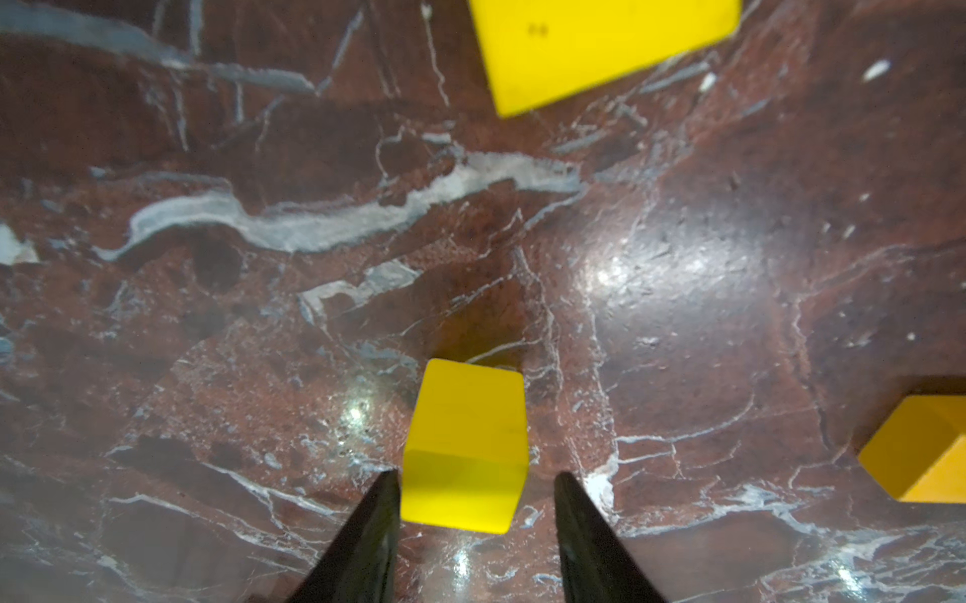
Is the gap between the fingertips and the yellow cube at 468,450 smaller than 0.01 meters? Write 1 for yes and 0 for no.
0
